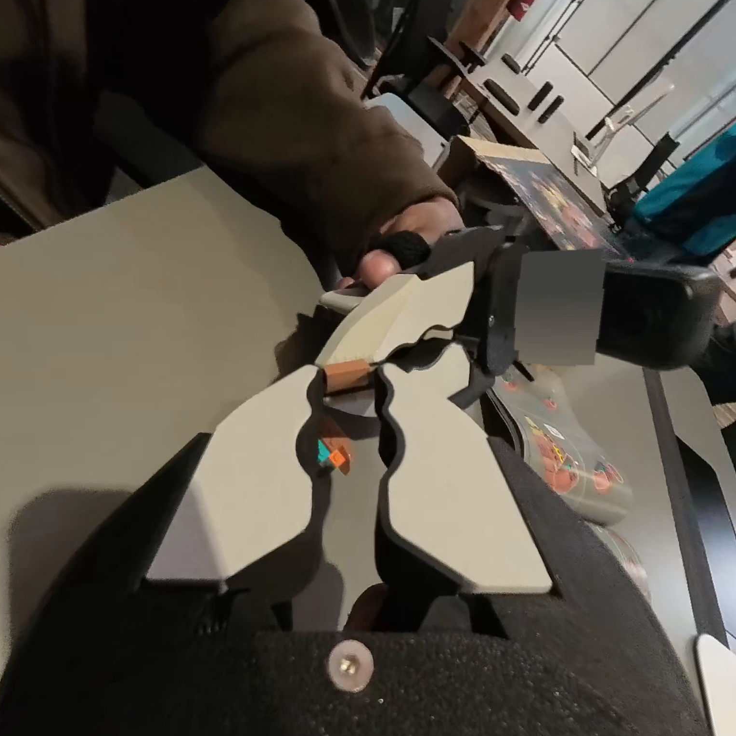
nearest to cam (the table at x=89, y=332|the surface at x=395, y=176): the table at x=89, y=332
the open instruction booklet at x=564, y=458 camera depth: 0.30 m
Euclidean the table at x=89, y=332–the open instruction booklet at x=564, y=458: 0.33 m
the surface at x=222, y=297 distance from viewpoint: 0.25 m
depth to the surface at x=213, y=424: 0.20 m
the surface at x=261, y=105 camera distance: 0.29 m
